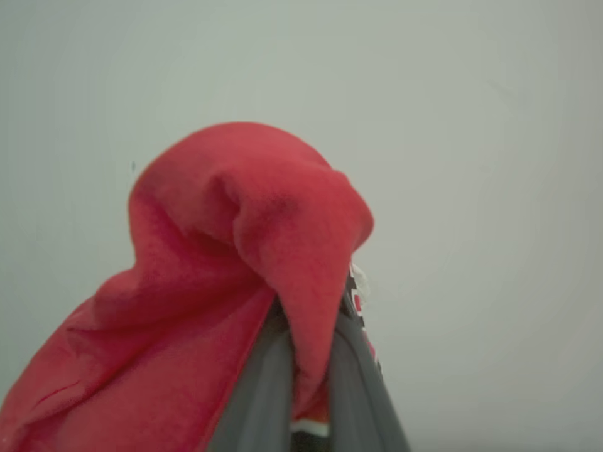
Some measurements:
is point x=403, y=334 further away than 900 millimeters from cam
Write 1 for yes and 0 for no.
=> 0
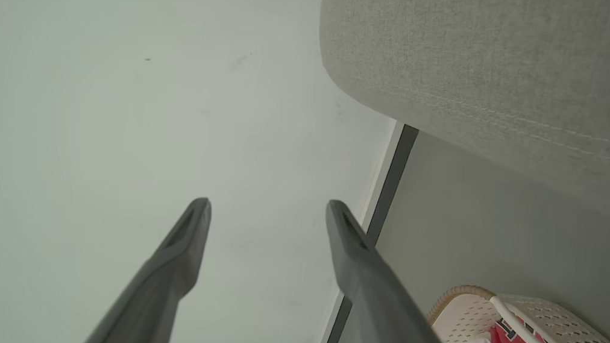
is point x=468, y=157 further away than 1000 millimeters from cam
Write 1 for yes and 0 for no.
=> 0
